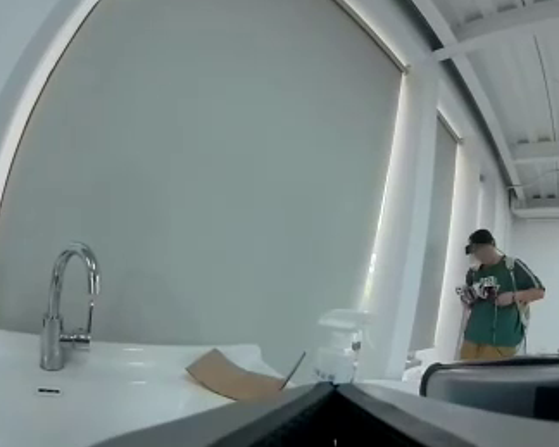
distant one of the spot at pixel (513, 214), the spot at pixel (428, 73): The spot at pixel (513, 214)
distant one of the spot at pixel (539, 183), the spot at pixel (144, 404): The spot at pixel (539, 183)
distant one of the spot at pixel (549, 113), the spot at pixel (392, 266): The spot at pixel (549, 113)
camera-to-spot at pixel (114, 378) distance: 0.5 m
range the spot at pixel (144, 404) to the spot at pixel (539, 183): 4.3 m
